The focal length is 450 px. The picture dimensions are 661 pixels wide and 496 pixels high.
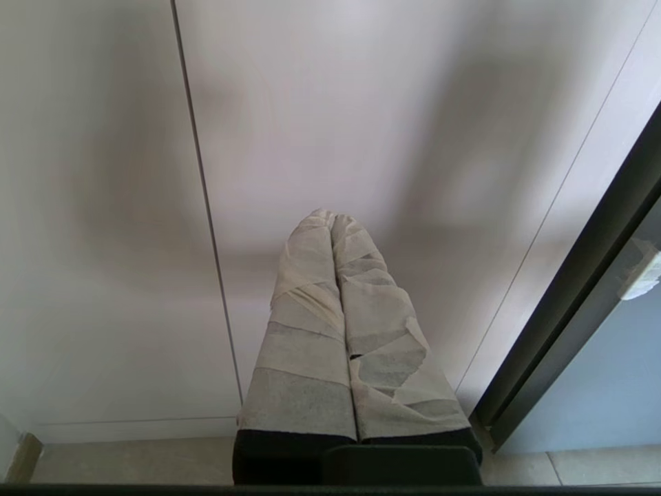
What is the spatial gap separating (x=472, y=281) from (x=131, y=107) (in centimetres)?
54.5

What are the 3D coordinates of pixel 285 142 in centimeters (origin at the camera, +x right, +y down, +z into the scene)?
(-5.2, -11.7, 49.8)

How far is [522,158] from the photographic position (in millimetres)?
566

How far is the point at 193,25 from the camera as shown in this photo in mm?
396

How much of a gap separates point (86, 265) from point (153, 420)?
0.50 meters

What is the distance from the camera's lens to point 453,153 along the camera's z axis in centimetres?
54.4

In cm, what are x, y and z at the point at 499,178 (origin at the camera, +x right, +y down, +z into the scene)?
(20.9, -8.7, 58.3)

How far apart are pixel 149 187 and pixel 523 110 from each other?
1.416 feet

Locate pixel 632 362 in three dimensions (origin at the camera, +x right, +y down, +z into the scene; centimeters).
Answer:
(50.2, 19.3, 79.6)

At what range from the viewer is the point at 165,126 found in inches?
18.06

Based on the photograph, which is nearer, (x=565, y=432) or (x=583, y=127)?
(x=583, y=127)

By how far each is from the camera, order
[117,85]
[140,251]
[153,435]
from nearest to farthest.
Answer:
[117,85] < [140,251] < [153,435]

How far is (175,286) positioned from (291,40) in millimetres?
378

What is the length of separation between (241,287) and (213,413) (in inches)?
16.65

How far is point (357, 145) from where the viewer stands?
515 mm

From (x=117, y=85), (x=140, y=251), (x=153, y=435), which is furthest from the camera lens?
(x=153, y=435)

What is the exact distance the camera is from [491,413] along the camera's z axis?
3.406 ft

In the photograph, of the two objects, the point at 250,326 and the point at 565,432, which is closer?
the point at 250,326

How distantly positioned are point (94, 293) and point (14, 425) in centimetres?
47.6

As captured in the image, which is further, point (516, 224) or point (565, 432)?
point (565, 432)

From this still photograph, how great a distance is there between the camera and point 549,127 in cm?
54.0

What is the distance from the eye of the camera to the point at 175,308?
67.0 centimetres

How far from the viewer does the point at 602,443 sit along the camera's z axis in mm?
1082
